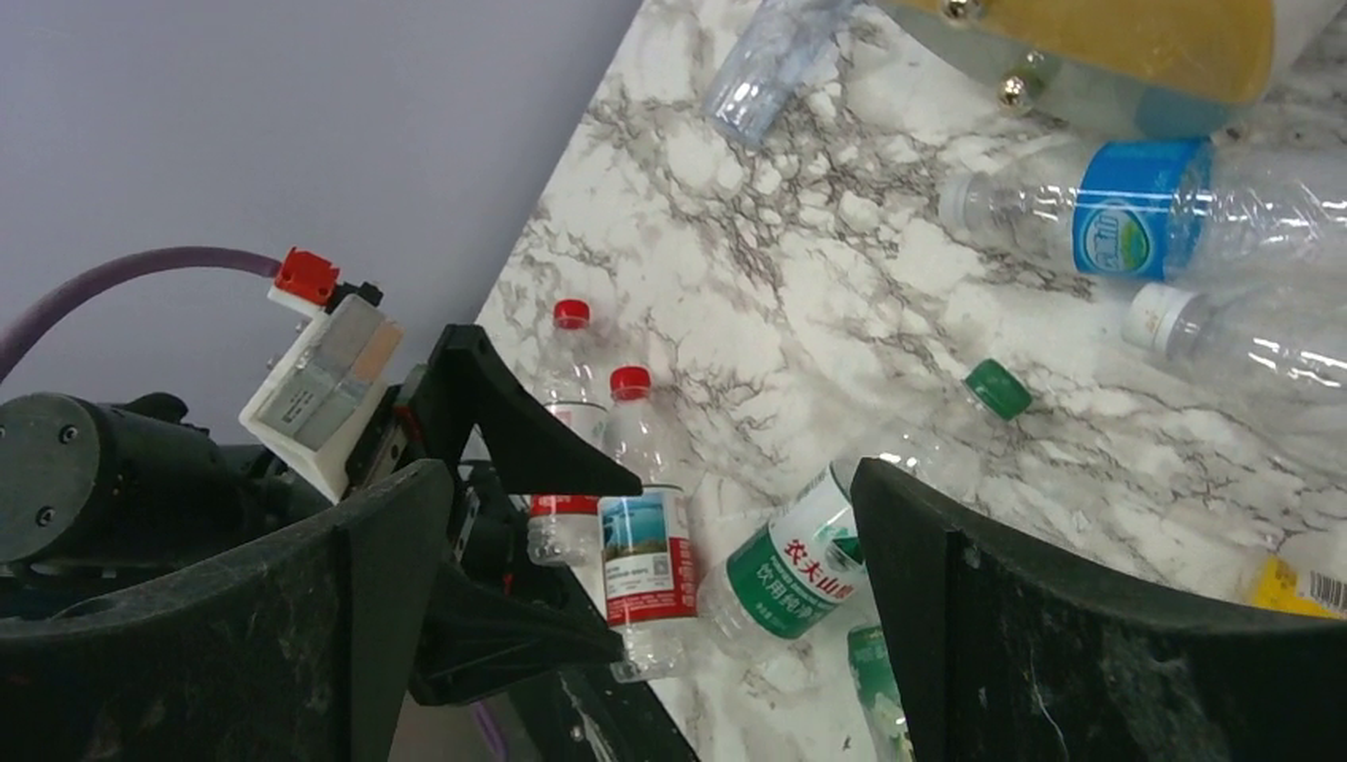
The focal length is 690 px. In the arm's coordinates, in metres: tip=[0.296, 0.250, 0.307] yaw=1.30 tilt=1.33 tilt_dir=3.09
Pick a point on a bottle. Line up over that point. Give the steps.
Bottle: pixel (793, 572)
Spot straight below the gripper: (1033, 569)
Gap right in the picture ≈ -0.109 m
Gap up in the picture ≈ 0.002 m
Picture right, in the arm's axes = (cos(yaw), sin(yaw)) = (cos(1.30), sin(1.30)) = (0.267, 0.964)
Picture up, in the arm's axes = (-sin(yaw), cos(yaw)) = (-0.964, 0.267)
Move = gap right * picture right + gap up * picture up = -0.109 * (0.267, 0.964) + 0.002 * (-0.964, 0.267) = (-0.031, -0.105) m
Target = tip + move = (0.296, 0.250) + (-0.031, -0.105) = (0.265, 0.145) m
Length of the move = sqrt((-0.031)^2 + (-0.105)^2) = 0.109 m
Lined up before the move (within 0.02 m)? 0.109 >= 0.02, so no
